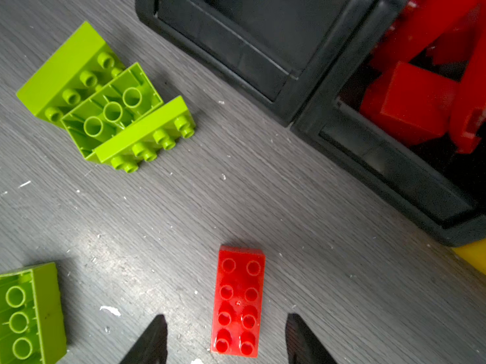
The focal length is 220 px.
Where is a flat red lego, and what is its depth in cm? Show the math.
Location: (238, 300)
Endpoints: (214, 299), (261, 303)
Span in pixels = sqrt((261 - 214)^2 + (303 - 299)^2) = 47 px
True span ≈ 3.1 cm
Distance = focal length * true span / span in pixels = 220 * 3.1 / 47 = 14.5 cm
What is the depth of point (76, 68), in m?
0.139
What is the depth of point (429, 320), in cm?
15.7
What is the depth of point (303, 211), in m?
0.163
